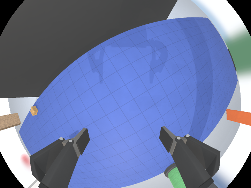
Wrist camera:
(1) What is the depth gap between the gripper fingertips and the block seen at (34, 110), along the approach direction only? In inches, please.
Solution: 3.4
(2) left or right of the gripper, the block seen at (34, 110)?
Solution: left
